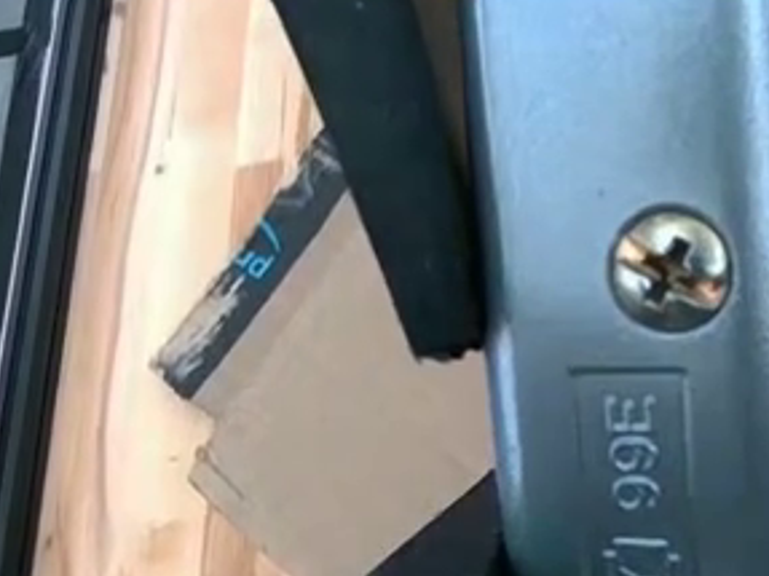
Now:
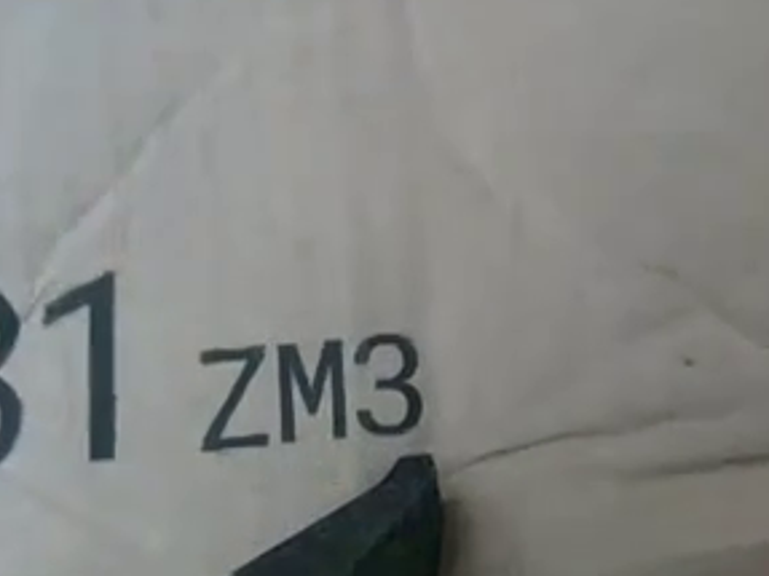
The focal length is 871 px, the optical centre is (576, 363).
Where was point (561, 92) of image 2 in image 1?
out of view
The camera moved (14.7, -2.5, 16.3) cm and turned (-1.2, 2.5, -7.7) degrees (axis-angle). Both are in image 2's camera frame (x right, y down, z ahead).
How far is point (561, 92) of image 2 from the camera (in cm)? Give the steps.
Match in image 1: out of view, so can't triangulate
Depth ≈ 11.7 cm
